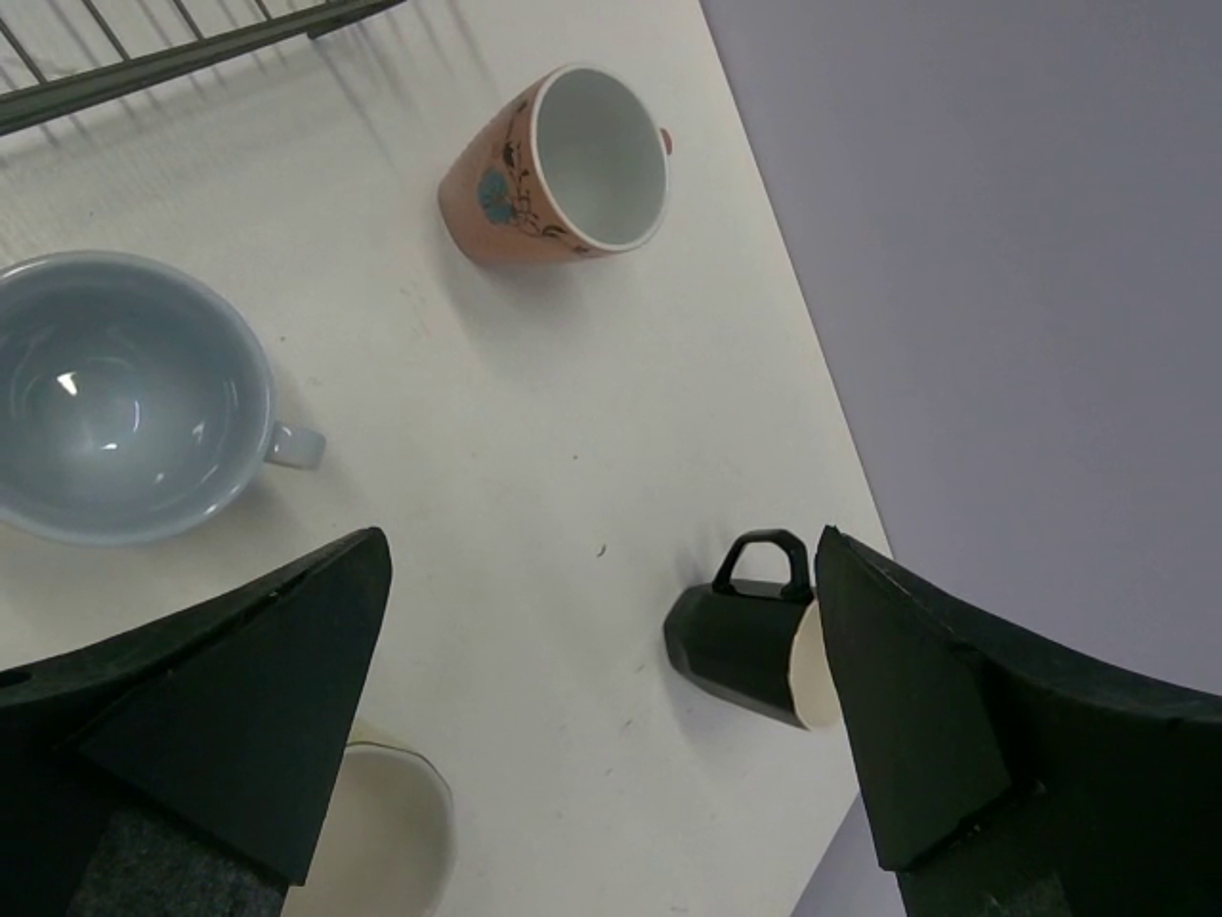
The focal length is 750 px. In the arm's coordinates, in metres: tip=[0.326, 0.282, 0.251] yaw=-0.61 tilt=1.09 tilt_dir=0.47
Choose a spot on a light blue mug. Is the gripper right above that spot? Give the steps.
Light blue mug: pixel (138, 390)
Spot straight below the gripper: (256, 505)
Gap right in the picture ~ -0.050 m
Gap up in the picture ~ 0.045 m
Picture right, in the arm's axes = (cos(yaw), sin(yaw)) = (cos(-0.61), sin(-0.61)) = (0.820, -0.573)
Picture up, in the arm's axes = (-sin(yaw), cos(yaw)) = (0.573, 0.820)
Move = gap right * picture right + gap up * picture up = -0.050 * (0.820, -0.573) + 0.045 * (0.573, 0.820) = (-0.015, 0.066) m
Target = tip + move = (0.326, 0.282) + (-0.015, 0.066) = (0.311, 0.348) m
Length of the move = sqrt((-0.015)**2 + 0.066**2) = 0.068 m
Lined up (within 0.02 m)? 0.068 >= 0.02, so no
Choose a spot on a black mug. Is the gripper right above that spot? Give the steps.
Black mug: pixel (745, 639)
Spot straight below the gripper: (256, 505)
Gap right in the picture ~ 0.251 m
Gap up in the picture ~ -0.085 m
Picture right, in the arm's axes = (cos(yaw), sin(yaw)) = (cos(-0.61), sin(-0.61)) = (0.820, -0.573)
Picture up, in the arm's axes = (-sin(yaw), cos(yaw)) = (0.573, 0.820)
Move = gap right * picture right + gap up * picture up = 0.251 * (0.820, -0.573) + (-0.085) * (0.573, 0.820) = (0.157, -0.214) m
Target = tip + move = (0.326, 0.282) + (0.157, -0.214) = (0.483, 0.068) m
Length of the move = sqrt(0.157**2 + (-0.214)**2) = 0.265 m
Lined up (within 0.02 m)? 0.265 >= 0.02, so no
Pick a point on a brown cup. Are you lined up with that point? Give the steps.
Brown cup: pixel (592, 191)
Spot straight below the gripper: (256, 505)
Gap right in the picture ~ 0.139 m
Gap up in the picture ~ 0.154 m
Picture right, in the arm's axes = (cos(yaw), sin(yaw)) = (cos(-0.61), sin(-0.61)) = (0.820, -0.573)
Picture up, in the arm's axes = (-sin(yaw), cos(yaw)) = (0.573, 0.820)
Move = gap right * picture right + gap up * picture up = 0.139 * (0.820, -0.573) + 0.154 * (0.573, 0.820) = (0.202, 0.047) m
Target = tip + move = (0.326, 0.282) + (0.202, 0.047) = (0.528, 0.329) m
Length of the move = sqrt(0.202**2 + 0.047**2) = 0.207 m
Lined up (within 0.02 m)? 0.207 >= 0.02, so no
